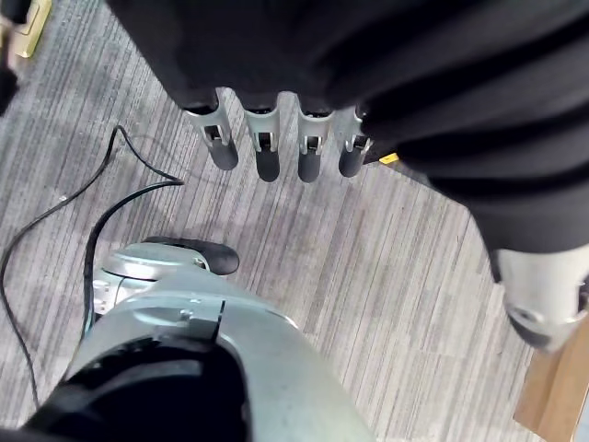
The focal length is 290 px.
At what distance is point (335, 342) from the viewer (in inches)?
27.48

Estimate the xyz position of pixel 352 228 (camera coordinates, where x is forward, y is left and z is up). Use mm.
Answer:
(691, -123, 18)

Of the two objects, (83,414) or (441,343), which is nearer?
(83,414)

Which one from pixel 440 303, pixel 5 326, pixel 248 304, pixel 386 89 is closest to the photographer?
pixel 386 89

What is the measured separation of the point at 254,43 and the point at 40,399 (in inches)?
28.01

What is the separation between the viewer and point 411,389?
2.632ft

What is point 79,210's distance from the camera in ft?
1.640

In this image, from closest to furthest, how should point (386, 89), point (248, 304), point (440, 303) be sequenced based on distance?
point (386, 89), point (248, 304), point (440, 303)

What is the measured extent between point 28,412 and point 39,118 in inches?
19.82

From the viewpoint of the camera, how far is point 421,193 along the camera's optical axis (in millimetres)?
762

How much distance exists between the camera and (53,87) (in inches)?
18.57

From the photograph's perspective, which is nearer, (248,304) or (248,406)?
(248,406)

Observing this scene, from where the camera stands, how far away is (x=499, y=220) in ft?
0.219

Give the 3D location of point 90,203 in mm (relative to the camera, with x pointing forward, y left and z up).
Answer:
(503, 368, 57)

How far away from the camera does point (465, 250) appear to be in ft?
2.761

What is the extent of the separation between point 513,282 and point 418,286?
0.759 metres

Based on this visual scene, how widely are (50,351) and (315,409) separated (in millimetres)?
617

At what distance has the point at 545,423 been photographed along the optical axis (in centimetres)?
105.4

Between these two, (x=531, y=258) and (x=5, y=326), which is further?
(x=5, y=326)

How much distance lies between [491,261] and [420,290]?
767 millimetres

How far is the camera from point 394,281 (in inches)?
29.51

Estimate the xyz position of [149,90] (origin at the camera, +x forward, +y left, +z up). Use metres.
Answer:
(0.517, 0.272, 0.260)

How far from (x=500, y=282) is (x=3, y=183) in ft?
2.185
